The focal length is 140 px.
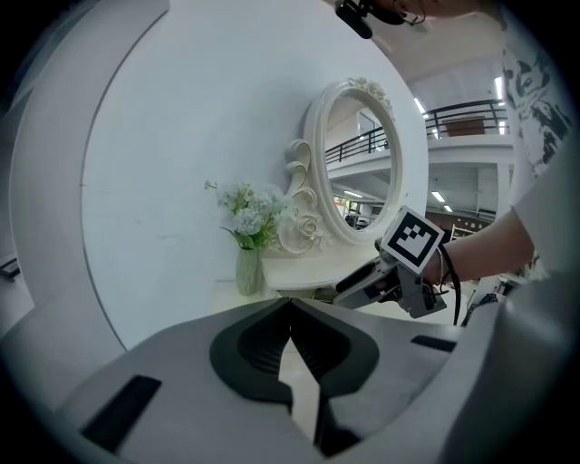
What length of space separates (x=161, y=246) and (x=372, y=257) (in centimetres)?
74.3

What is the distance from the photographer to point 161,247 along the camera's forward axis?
29.4cm

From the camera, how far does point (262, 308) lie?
88mm

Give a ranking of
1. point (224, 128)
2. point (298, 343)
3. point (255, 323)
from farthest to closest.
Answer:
point (224, 128), point (298, 343), point (255, 323)

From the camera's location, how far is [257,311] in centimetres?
8.3

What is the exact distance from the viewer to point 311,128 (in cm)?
33.0

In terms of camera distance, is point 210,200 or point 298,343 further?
point 210,200

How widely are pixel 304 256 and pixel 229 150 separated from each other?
0.363 metres

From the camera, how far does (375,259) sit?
0.748 ft

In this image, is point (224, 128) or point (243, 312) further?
point (224, 128)

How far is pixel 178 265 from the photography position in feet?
1.046

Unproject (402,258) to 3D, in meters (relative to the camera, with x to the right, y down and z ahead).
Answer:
(0.141, 0.033, 0.139)

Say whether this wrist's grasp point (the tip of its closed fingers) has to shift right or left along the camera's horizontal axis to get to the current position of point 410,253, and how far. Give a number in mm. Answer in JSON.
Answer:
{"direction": "right", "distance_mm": 140}

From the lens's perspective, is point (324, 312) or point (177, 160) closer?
point (324, 312)

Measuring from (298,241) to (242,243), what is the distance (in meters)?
0.158

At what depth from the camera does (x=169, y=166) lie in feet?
0.860

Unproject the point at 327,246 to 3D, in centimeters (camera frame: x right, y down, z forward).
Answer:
(12.5, 4.5, 43.3)

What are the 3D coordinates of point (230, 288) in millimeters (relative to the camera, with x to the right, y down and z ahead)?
(-162, 158, 350)

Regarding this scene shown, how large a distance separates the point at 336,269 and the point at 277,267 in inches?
6.33

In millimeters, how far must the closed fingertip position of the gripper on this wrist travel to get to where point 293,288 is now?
156

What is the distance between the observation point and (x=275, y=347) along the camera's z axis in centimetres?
8.3

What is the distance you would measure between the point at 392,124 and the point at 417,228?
66.9 centimetres

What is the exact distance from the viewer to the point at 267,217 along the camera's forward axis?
0.778ft

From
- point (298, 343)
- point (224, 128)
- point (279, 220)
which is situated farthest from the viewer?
point (224, 128)

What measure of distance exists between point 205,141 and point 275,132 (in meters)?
0.196

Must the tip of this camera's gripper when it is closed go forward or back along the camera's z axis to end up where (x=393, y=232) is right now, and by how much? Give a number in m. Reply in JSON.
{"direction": "forward", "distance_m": 0.041}

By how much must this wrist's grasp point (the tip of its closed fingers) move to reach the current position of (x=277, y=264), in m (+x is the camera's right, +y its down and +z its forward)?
(-0.036, 0.028, 0.233)
